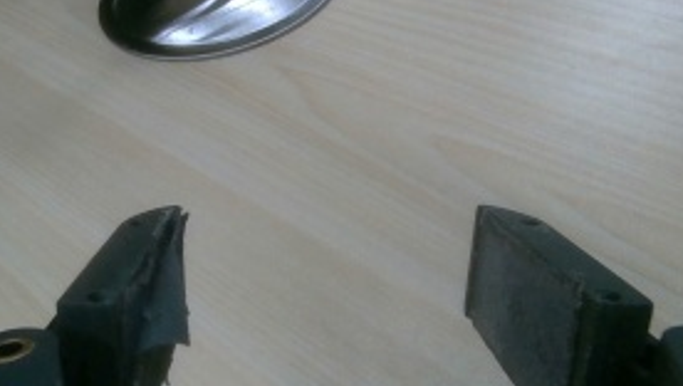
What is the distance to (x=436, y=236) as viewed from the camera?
202 mm

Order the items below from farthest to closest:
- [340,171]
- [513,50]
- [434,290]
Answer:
[513,50] > [340,171] > [434,290]

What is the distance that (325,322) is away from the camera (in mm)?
185

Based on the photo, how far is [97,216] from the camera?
22.0 centimetres

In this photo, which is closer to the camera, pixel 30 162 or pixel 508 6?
pixel 30 162

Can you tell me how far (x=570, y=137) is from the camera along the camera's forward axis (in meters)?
0.22

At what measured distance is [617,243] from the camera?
7.69 inches

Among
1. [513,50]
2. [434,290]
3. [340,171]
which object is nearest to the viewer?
[434,290]

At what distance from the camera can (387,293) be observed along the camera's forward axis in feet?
0.62

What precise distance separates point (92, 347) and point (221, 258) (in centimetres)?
14.1

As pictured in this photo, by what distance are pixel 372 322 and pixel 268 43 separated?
16.0 centimetres

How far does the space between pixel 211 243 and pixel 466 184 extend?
102mm

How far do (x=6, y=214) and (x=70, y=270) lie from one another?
51mm

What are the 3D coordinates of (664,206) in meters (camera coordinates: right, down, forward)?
(0.113, 0.005, 0.203)

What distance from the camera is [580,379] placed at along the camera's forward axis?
7.1 centimetres

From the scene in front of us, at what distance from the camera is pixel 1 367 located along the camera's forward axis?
0.06 metres

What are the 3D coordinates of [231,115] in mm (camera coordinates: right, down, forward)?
(-52, -36, 248)

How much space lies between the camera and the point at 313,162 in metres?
0.23

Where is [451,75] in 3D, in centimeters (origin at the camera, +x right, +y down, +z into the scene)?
(4.9, -5.3, 25.1)

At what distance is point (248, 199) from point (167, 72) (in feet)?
0.32

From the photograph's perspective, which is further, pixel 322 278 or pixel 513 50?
pixel 513 50

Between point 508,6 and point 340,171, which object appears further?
point 508,6

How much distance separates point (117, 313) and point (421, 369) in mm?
130
